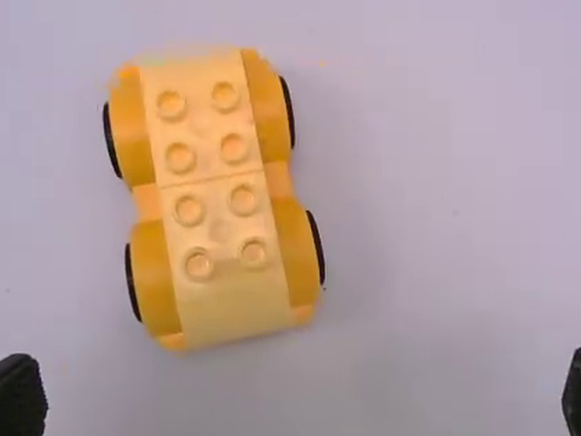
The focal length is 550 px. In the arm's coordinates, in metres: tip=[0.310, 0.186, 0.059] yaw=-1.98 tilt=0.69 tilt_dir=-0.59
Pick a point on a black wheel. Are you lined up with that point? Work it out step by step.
Black wheel: at (108, 129)
Going straight down, the gripper lands at: (265, 346)
Gap right in the image ≈ -0.051 m
Gap up in the image ≈ 0.070 m
Image right, in the arm's axes = (cos(yaw), sin(yaw)) = (cos(-1.98), sin(-1.98)) = (-0.398, -0.917)
Image up, in the arm's axes = (-sin(yaw), cos(yaw)) = (0.917, -0.398)
Move = gap right * image right + gap up * image up = -0.051 * (-0.398, -0.917) + 0.070 * (0.917, -0.398) = (0.084, 0.019) m
Goal = tip + move = (0.310, 0.186) + (0.084, 0.019) = (0.394, 0.205) m
Distance to move = sqrt(0.084^2 + 0.019^2) = 0.086 m
Lined up (within 0.02 m)? 0.086 >= 0.02, so no
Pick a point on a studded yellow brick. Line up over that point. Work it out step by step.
Studded yellow brick: at (224, 260)
Going straight down, the gripper lands at: (265, 346)
Gap right in the image ≈ -0.014 m
Gap up in the image ≈ 0.027 m
Image right, in the arm's axes = (cos(yaw), sin(yaw)) = (cos(-1.98), sin(-1.98)) = (-0.398, -0.917)
Image up, in the arm's axes = (-sin(yaw), cos(yaw)) = (0.917, -0.398)
Move = gap right * image right + gap up * image up = -0.014 * (-0.398, -0.917) + 0.027 * (0.917, -0.398) = (0.030, 0.002) m
Goal = tip + move = (0.310, 0.186) + (0.030, 0.002) = (0.340, 0.188) m
Distance to move = sqrt(0.030^2 + 0.002^2) = 0.030 m
Lined up already (within 0.02 m)? 0.030 >= 0.02, so no
